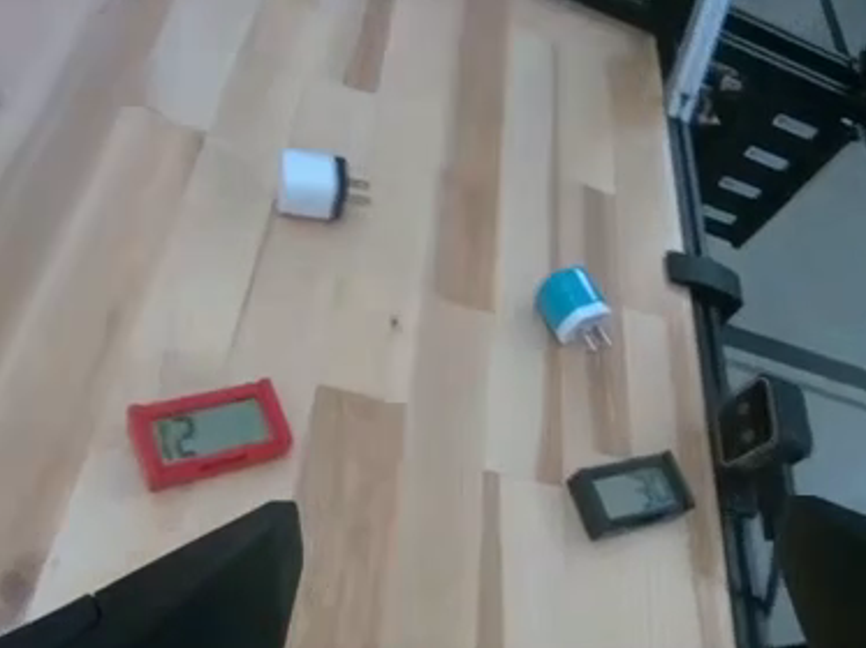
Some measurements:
1. Which way do you shift the gripper sideways to narrow the gap between it and the white plug?
left
2. Would a 600 millimetres advance along the gripper axis leave the fingertips short of the level of the white plug? (yes/no)
no
